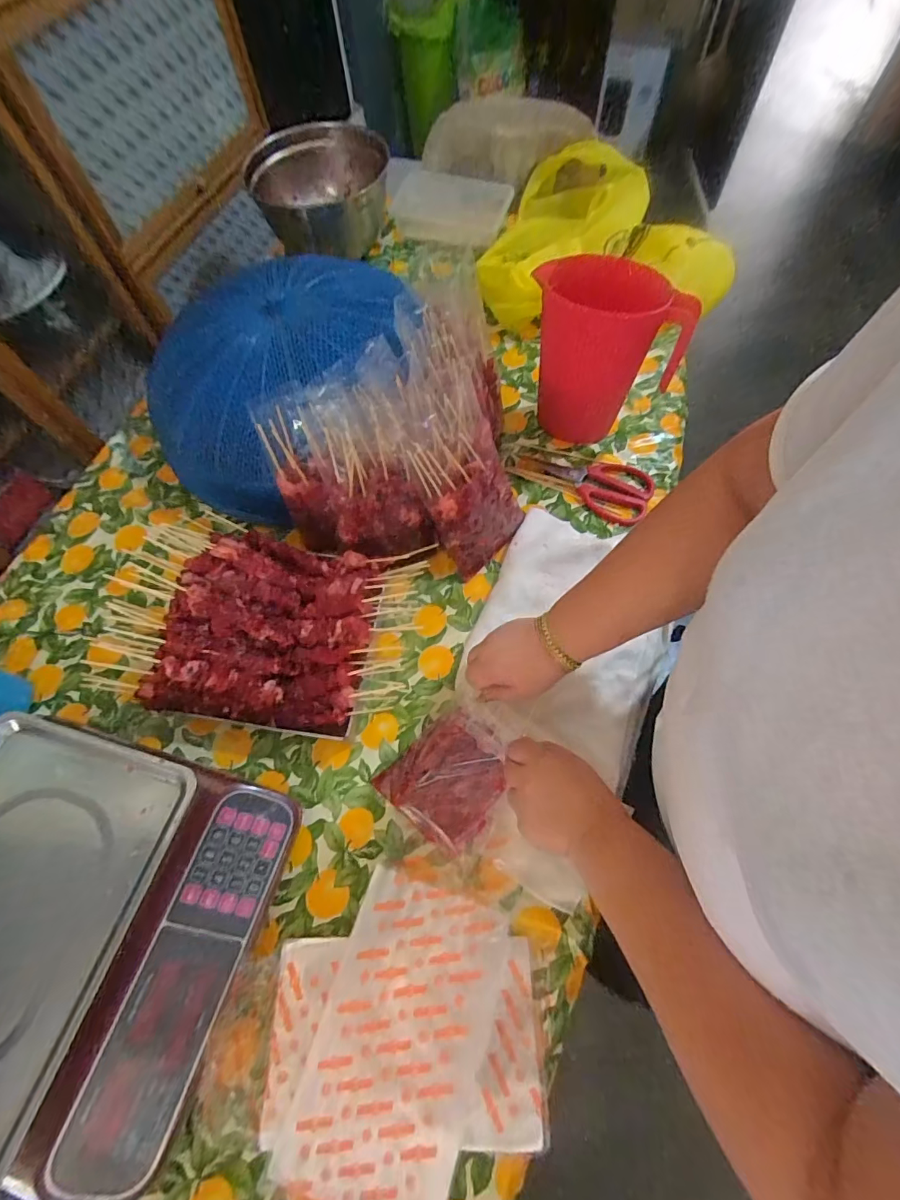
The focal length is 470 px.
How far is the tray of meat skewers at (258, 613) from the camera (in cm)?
58.1
